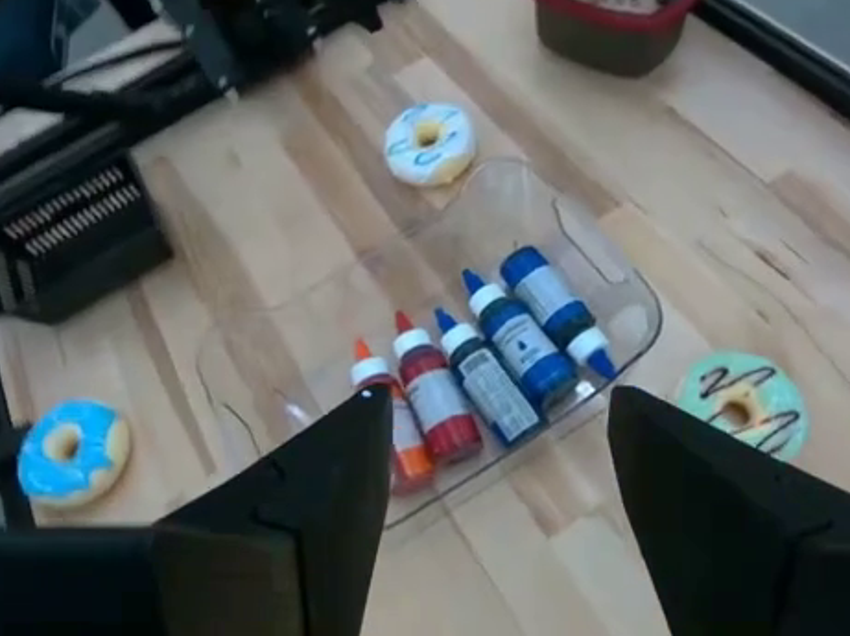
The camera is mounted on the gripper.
From the jaws, how far left or right is the green-iced donut @ [736, 400]? A rough figure will do. Tell me briefly.
Answer:
About 18cm right, I think.
distance from camera to the green-iced donut @ [736, 400]? A rough figure will do. Tell me briefly.
Answer:
39cm or so.
